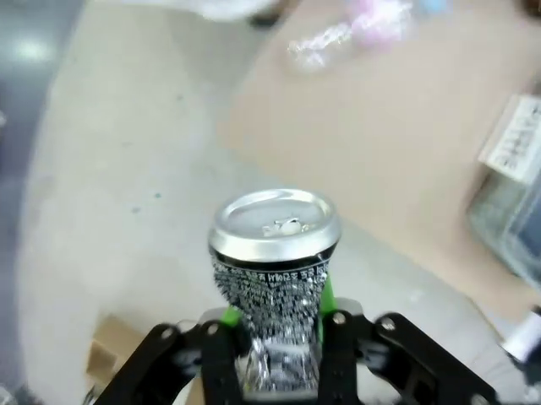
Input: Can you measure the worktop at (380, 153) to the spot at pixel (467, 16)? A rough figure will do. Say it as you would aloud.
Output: Two hundred twelve millimetres
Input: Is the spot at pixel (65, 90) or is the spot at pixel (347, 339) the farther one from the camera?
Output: The spot at pixel (65, 90)
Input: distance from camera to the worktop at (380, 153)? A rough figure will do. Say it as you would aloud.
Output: Three hundred twenty-eight millimetres
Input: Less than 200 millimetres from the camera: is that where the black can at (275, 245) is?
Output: Yes
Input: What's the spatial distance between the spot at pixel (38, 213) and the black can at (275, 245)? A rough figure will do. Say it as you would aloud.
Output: One thousand eight hundred seventy-three millimetres
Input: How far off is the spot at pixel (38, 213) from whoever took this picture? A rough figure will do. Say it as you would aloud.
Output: One thousand four hundred ten millimetres
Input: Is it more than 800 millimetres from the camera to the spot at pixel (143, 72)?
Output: Yes
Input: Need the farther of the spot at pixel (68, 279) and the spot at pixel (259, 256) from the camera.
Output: The spot at pixel (68, 279)
